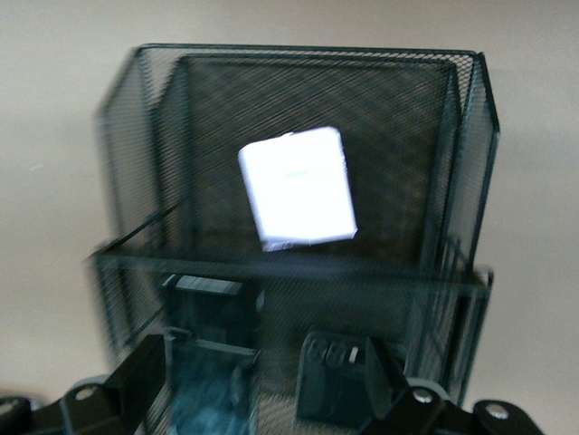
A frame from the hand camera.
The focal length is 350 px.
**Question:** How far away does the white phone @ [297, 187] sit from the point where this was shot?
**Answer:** About 10.9 in.

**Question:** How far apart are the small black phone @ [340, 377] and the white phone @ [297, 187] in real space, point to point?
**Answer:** About 5.7 in.

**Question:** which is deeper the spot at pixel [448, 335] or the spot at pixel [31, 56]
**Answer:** The spot at pixel [31, 56].

